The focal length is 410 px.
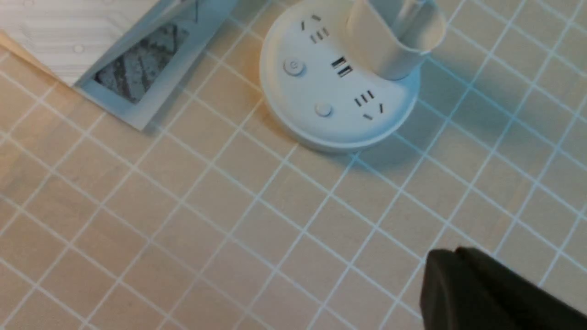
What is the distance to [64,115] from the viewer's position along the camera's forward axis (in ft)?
1.119

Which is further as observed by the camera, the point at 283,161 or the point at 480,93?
the point at 480,93

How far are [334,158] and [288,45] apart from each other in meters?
0.102

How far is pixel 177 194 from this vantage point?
1.115 feet

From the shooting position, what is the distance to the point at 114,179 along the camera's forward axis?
33.7 cm

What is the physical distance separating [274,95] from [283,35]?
52 millimetres

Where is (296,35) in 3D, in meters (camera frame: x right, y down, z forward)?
(0.003, -0.110, 0.342)

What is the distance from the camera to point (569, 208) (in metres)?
0.372

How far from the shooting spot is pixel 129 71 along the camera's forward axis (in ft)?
1.151

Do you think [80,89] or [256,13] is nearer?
[80,89]

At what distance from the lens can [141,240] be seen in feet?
1.089

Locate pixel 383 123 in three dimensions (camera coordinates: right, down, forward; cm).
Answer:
(7.3, -3.7, 33.6)

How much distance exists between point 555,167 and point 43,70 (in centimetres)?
45.2

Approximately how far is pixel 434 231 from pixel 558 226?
0.377 feet

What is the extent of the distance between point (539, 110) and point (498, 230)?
0.394 feet

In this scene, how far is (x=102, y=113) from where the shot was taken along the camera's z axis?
13.57 inches

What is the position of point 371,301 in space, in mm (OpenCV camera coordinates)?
(64, 109, 343)

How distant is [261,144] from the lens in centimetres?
35.4

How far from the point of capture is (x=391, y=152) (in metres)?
0.364

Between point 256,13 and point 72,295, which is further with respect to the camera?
point 256,13

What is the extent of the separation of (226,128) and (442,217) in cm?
20.1
